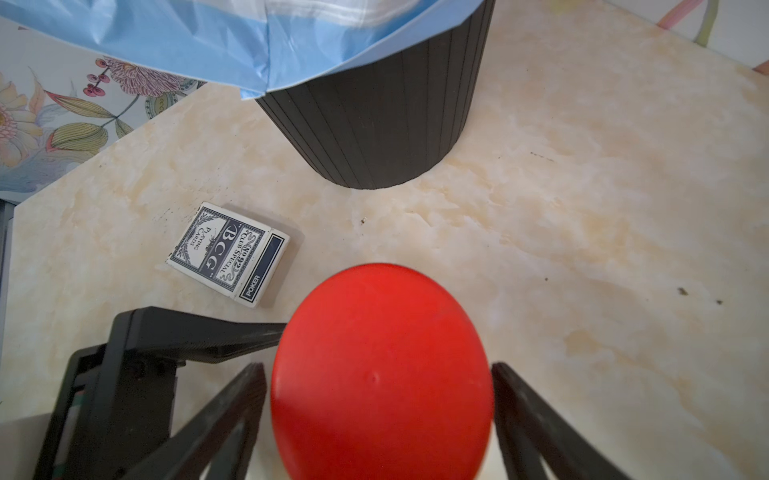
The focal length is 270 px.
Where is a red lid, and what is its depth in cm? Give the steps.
Position in the image: (383, 394)
Edge pixels: (272, 371), (489, 371)
Apparent size = 489 - 272 = 217 px
Physical size ~ 6.3 cm
Depth = focal length * physical size / apparent size = 270 * 6.3 / 217 = 7.8 cm
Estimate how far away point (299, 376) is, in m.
0.079
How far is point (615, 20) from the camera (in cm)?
27.0
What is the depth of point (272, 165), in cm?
29.2
